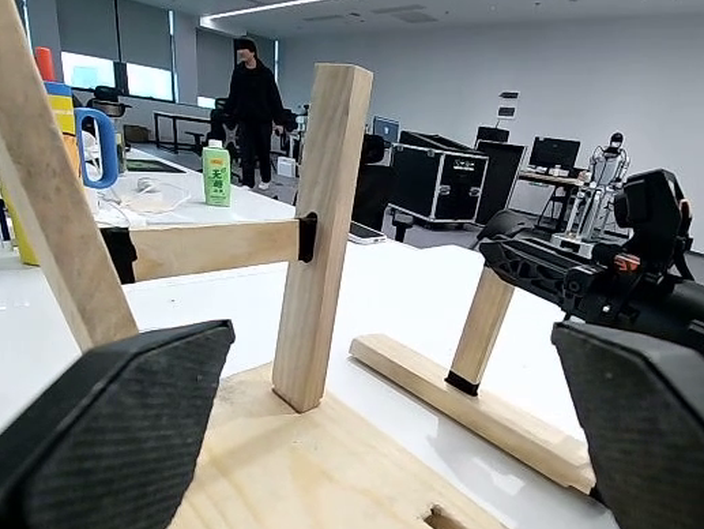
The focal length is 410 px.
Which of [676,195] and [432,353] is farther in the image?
[432,353]

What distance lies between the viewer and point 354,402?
318mm

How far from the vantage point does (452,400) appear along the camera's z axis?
1.015ft

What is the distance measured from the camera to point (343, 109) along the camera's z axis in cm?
25.3

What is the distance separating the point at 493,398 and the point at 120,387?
0.303 m

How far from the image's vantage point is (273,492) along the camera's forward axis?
7.91 inches

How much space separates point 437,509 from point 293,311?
0.145 m

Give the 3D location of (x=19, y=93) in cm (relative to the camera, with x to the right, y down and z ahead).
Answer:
(-11.1, -5.7, 15.3)

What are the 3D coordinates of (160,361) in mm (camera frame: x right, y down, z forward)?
(-32, 16, 70)

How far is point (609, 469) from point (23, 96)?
0.659 feet

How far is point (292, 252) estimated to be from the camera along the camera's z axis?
25.5 cm

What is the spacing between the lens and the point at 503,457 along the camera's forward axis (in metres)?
0.271

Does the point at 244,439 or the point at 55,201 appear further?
the point at 244,439

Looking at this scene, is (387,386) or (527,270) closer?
(527,270)

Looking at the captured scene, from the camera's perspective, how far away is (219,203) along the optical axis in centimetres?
99.9

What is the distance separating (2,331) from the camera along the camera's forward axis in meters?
0.380

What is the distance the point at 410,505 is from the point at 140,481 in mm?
173

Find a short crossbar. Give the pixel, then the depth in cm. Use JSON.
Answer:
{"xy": [481, 331], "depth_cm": 29.8}
